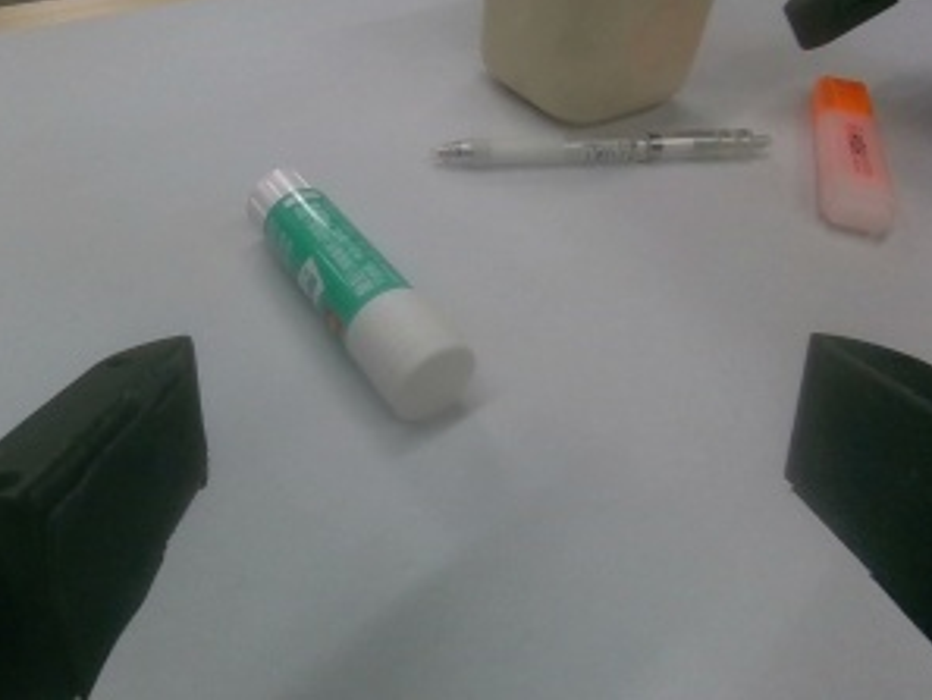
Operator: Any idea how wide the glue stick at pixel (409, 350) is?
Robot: 24 mm
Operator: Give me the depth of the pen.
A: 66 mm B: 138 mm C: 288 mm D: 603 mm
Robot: C
